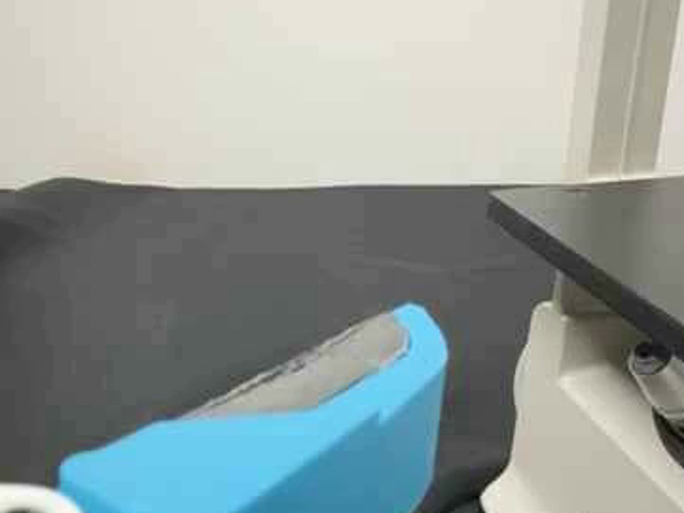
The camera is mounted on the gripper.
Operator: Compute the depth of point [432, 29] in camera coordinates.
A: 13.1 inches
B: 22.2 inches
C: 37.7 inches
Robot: C
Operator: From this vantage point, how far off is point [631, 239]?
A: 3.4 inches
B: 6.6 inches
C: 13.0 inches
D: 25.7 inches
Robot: C
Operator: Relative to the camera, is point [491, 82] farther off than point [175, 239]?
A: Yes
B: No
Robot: A
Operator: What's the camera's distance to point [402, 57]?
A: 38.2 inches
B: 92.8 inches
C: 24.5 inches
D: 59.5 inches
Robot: A
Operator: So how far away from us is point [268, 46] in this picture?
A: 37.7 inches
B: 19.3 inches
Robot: A
